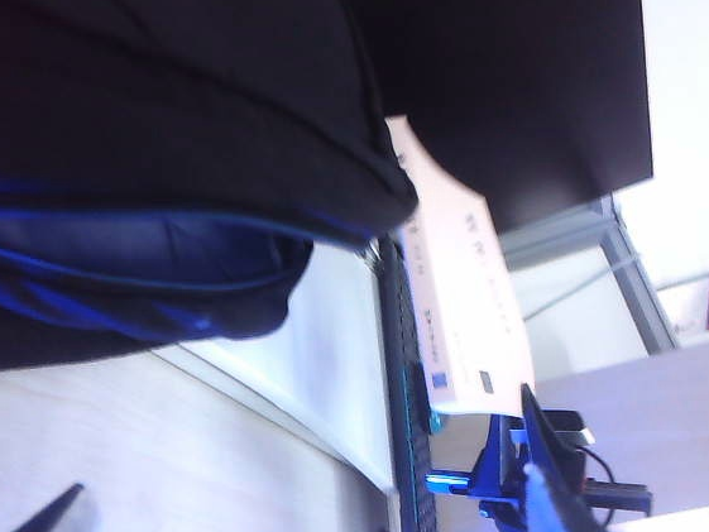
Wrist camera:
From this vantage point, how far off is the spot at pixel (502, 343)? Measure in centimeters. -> 44 cm
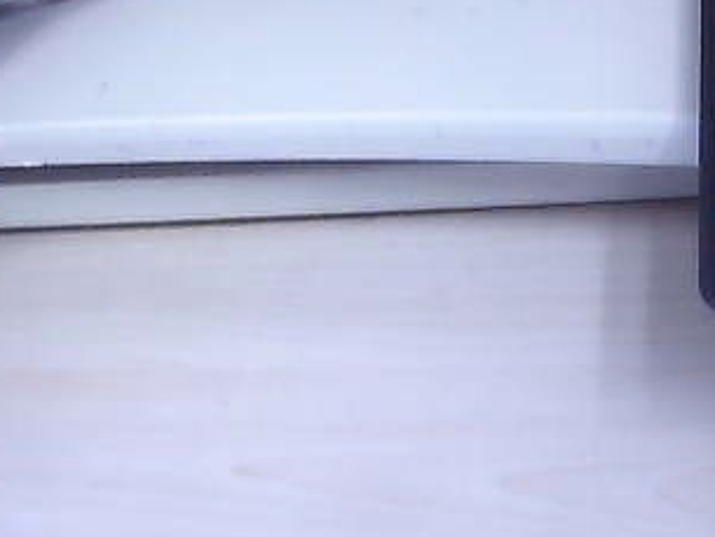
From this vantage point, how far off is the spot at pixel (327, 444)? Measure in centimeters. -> 30 cm
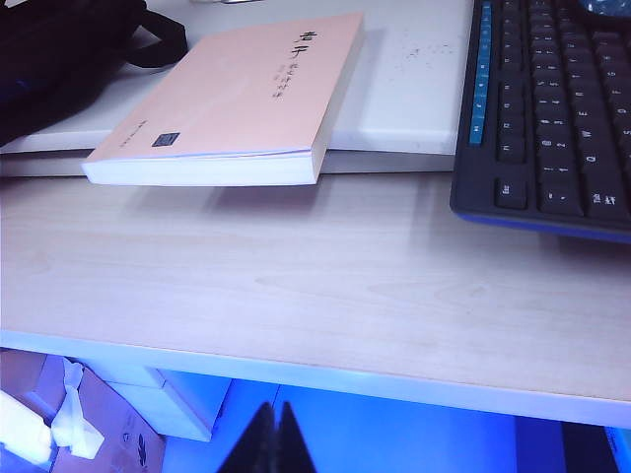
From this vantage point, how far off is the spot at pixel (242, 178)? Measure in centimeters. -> 28 cm
